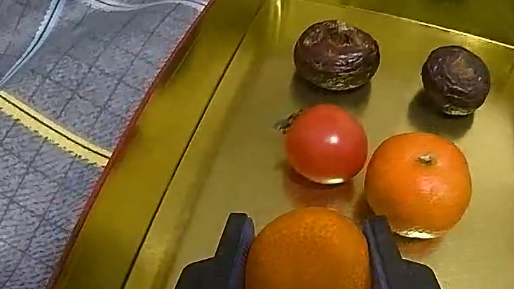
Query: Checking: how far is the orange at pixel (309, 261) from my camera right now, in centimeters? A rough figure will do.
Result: 9 centimeters
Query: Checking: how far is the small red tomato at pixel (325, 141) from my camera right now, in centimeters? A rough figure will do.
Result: 16 centimeters
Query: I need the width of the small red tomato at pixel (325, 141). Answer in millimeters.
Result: 31 millimeters
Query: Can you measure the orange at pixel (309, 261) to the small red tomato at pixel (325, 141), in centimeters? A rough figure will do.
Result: 7 centimeters
